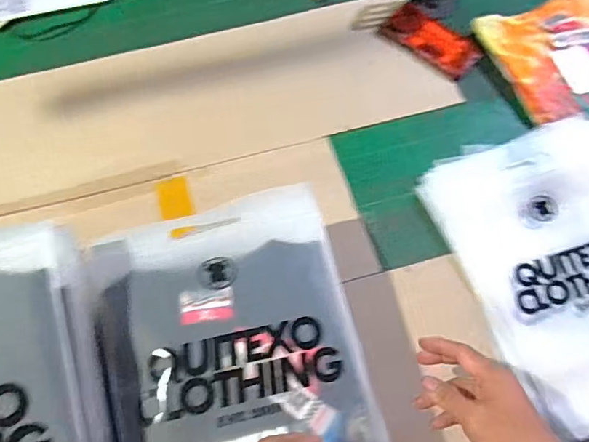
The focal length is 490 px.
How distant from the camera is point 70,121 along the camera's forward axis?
0.79m

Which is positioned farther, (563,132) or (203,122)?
(203,122)

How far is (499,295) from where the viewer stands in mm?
649

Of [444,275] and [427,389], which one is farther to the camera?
[444,275]

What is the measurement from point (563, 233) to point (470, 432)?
384mm

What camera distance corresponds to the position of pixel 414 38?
2.826 feet

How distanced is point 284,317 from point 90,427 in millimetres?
200

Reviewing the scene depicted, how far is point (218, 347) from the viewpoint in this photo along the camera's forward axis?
1.482 ft

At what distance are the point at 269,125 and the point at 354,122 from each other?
0.15 meters

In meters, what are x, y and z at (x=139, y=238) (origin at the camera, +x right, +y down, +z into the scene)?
(-0.172, 0.020, 0.529)

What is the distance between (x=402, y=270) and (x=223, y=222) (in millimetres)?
264

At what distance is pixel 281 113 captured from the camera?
2.924ft

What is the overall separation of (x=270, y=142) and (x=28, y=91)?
402mm

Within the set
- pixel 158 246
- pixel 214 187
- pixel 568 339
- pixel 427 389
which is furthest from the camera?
pixel 214 187

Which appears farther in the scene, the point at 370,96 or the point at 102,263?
the point at 370,96

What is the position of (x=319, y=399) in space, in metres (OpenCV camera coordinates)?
(0.023, 0.168, 0.447)

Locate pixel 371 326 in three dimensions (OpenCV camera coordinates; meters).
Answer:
(0.098, 0.138, 0.633)

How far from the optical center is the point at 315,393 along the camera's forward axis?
17.65 inches

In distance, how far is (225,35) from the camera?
867 mm

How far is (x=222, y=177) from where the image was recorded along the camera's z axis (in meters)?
0.72

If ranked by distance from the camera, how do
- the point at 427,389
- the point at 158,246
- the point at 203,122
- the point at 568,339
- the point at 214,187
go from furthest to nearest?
the point at 203,122 → the point at 214,187 → the point at 568,339 → the point at 158,246 → the point at 427,389

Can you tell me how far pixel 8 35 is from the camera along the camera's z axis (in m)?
0.89

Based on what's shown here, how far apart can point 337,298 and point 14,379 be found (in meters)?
0.31
